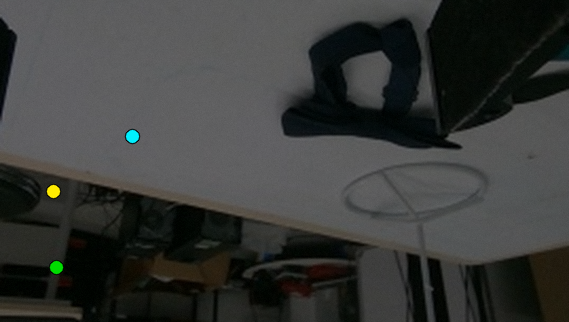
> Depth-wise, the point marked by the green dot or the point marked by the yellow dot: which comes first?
The point marked by the green dot
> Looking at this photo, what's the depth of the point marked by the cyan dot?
346mm
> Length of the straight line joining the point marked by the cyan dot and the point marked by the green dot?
1512mm
